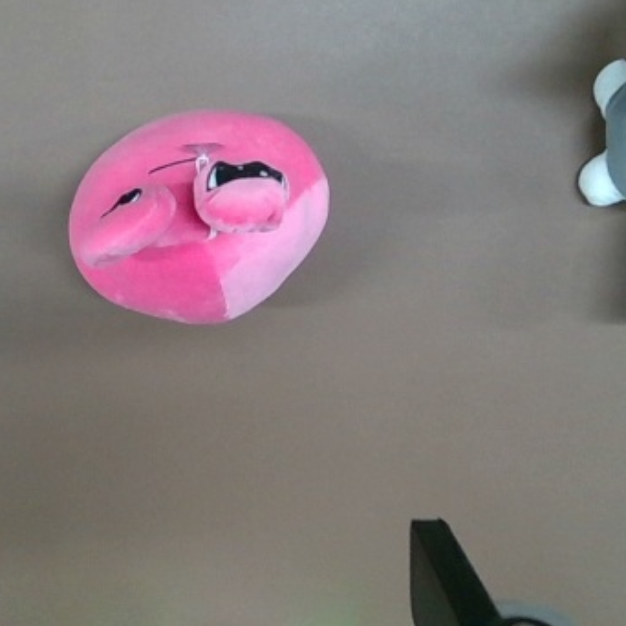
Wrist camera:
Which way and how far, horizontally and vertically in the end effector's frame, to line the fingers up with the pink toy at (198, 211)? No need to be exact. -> Move the gripper 2 cm left and 7 cm up.
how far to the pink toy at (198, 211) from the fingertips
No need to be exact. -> About 26 cm from the pink toy at (198, 211).
